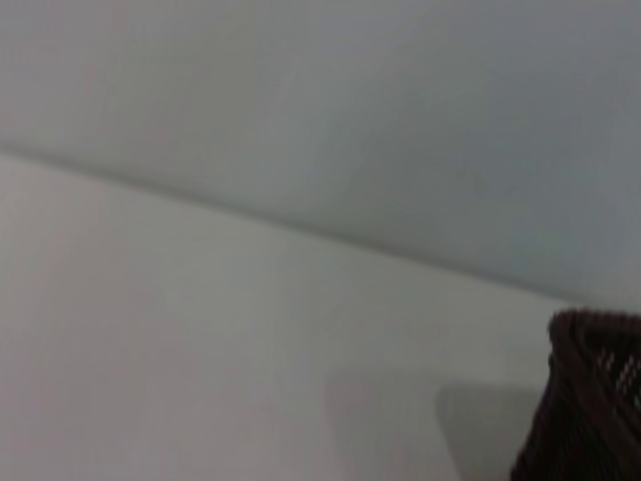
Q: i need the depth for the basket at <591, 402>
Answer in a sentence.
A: Its depth is about 27.4 centimeters.
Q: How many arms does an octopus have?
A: An octopus has eight arms.
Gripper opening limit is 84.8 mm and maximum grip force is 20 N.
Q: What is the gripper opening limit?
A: 84.8 mm
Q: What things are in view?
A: A dark woven-looking object and pale surfaces.
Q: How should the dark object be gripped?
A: Grip its rim gently and lift slowly so it doesn't bend or snag.
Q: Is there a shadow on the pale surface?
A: Yes, a soft shadow falls on the pale surface.
